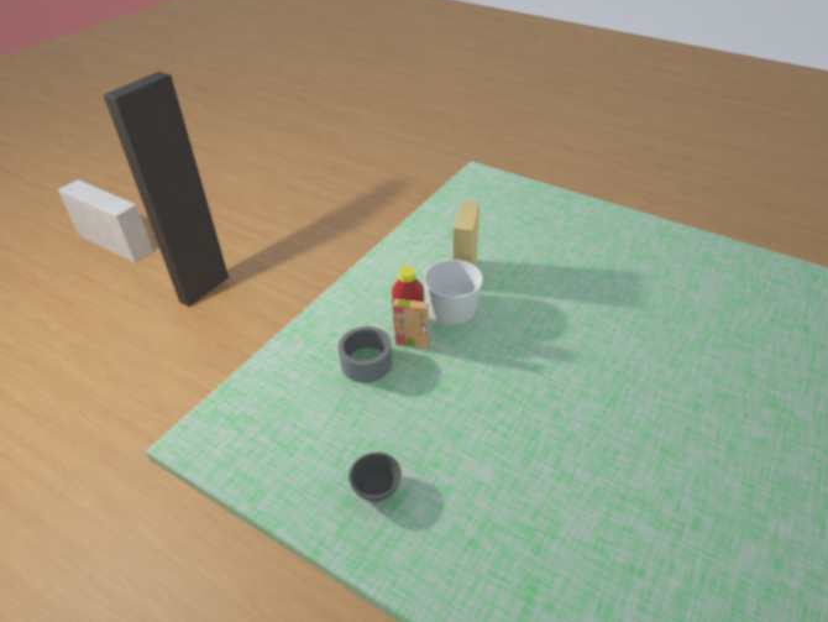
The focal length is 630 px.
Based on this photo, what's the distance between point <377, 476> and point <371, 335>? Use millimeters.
Approximately 276mm.
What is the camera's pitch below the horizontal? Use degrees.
Approximately 43 degrees.
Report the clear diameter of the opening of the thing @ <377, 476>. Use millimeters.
Approximately 70mm.
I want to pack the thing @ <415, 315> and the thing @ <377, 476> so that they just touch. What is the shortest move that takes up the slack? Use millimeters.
Approximately 257mm.
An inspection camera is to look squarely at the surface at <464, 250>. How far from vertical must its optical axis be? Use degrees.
Approximately 90 degrees.
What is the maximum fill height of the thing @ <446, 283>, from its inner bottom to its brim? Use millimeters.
Approximately 72mm.
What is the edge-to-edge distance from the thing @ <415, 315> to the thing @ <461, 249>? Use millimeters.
Approximately 166mm.
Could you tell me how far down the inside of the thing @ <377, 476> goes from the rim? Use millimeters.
Approximately 32mm.
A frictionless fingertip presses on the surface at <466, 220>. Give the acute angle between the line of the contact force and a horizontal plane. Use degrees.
Approximately 89 degrees.
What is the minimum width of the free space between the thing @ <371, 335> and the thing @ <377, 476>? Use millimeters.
Approximately 168mm.
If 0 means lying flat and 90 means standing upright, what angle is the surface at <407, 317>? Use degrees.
Approximately 90 degrees.
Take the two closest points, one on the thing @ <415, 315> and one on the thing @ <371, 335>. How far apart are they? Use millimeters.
Approximately 20mm.
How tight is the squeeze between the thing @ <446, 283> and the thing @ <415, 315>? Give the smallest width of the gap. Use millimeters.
Approximately 49mm.
